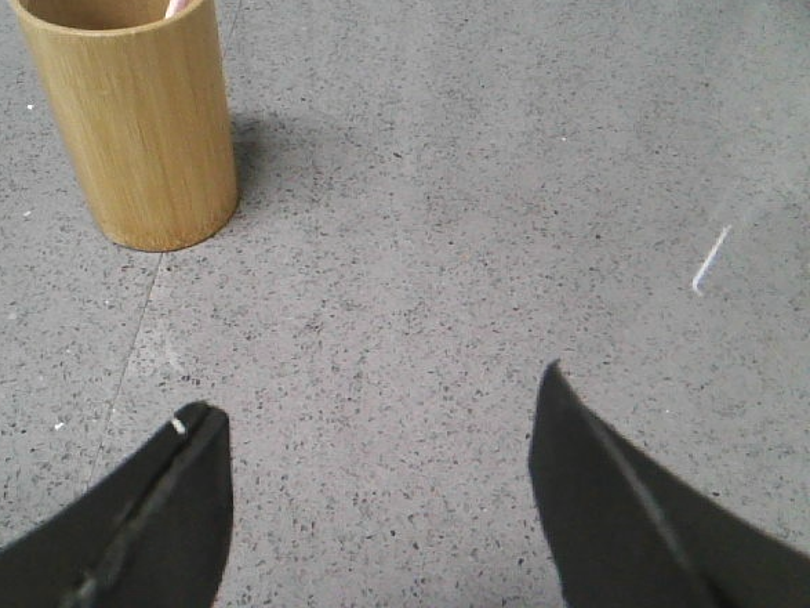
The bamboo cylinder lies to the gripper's left.
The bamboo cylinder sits 28 cm from the camera.
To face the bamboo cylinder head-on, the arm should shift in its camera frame up.
